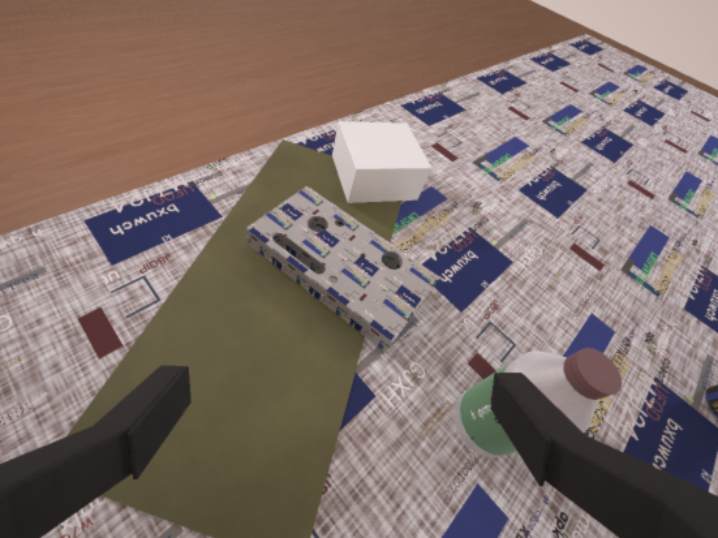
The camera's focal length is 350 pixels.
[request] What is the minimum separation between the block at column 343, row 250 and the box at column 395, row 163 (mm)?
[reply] 41
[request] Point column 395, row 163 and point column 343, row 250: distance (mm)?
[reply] 150
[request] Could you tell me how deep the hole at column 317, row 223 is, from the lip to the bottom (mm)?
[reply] 19
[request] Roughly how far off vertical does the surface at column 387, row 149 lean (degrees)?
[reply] 90
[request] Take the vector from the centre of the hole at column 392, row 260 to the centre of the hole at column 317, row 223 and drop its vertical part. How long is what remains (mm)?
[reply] 100
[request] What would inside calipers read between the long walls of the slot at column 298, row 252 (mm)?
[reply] 15
